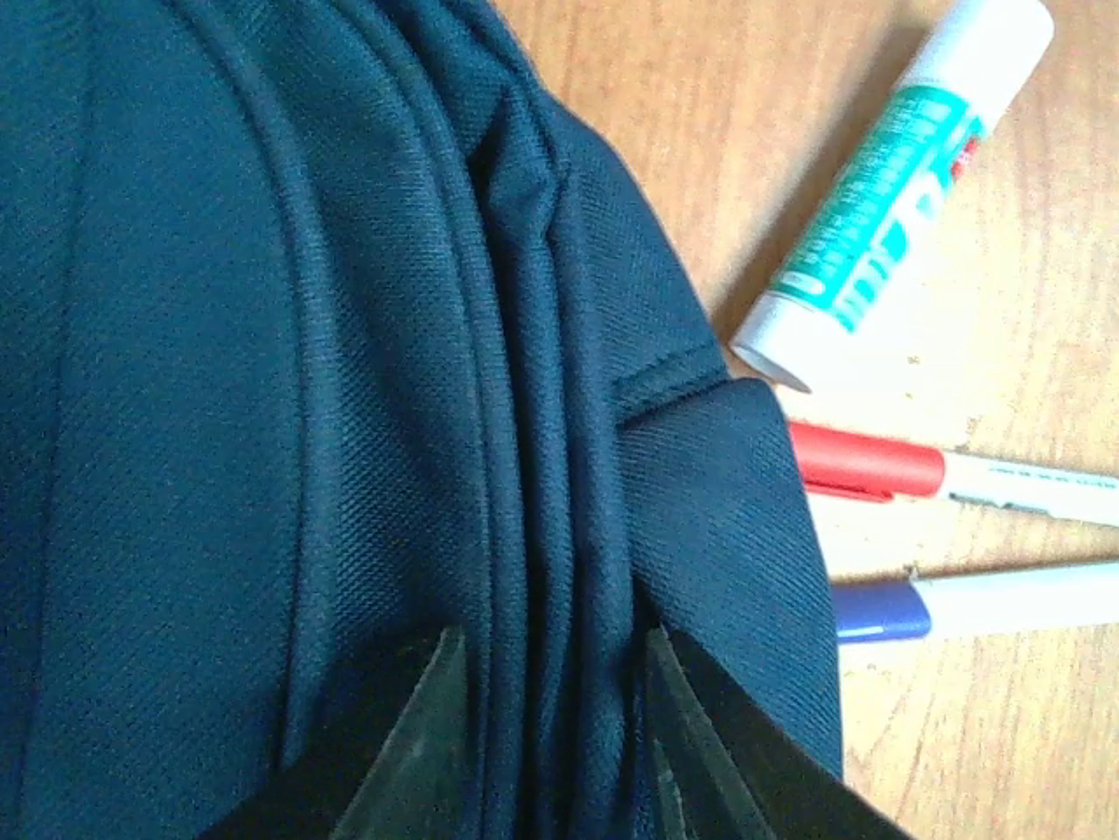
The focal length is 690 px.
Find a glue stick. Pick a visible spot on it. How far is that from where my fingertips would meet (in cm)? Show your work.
Where the fingertips would meet: at (557, 670), depth ~ 9.5 cm
Glue stick: at (976, 60), depth ~ 13.0 cm
Ahead = object depth - fingertip depth = 13.0 - 9.5 = 3.5 cm
Right of the fingertips ~ 8.1 cm
Down from the fingertips ~ -10.4 cm
Straight-line distance = sqrt(ahead**2 + right**2 + down**2) = sqrt(3.5**2 + 8.1**2 + (-10.4)**2) = 13.6 cm
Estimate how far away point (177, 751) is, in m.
0.085
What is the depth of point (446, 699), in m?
0.072
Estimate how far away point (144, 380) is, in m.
0.089
